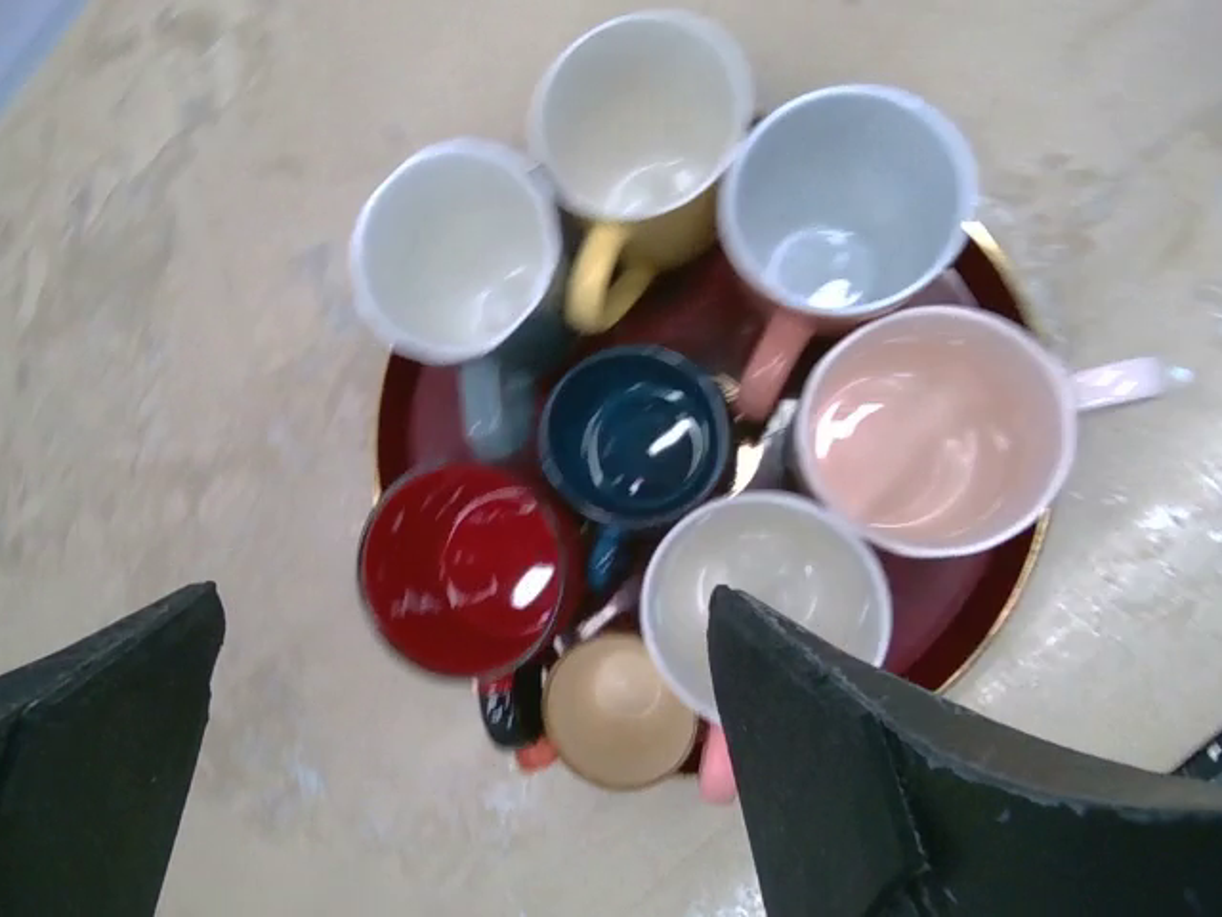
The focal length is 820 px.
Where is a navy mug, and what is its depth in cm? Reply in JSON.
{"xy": [638, 434], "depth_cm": 36.8}
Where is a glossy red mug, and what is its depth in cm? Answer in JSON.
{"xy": [470, 570], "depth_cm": 34.8}
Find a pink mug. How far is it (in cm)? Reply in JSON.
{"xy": [934, 428], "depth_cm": 30.0}
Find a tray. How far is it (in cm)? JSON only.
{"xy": [969, 608], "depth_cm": 34.5}
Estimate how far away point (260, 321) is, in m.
0.462
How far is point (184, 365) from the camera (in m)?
0.474
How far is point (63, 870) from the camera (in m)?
0.093
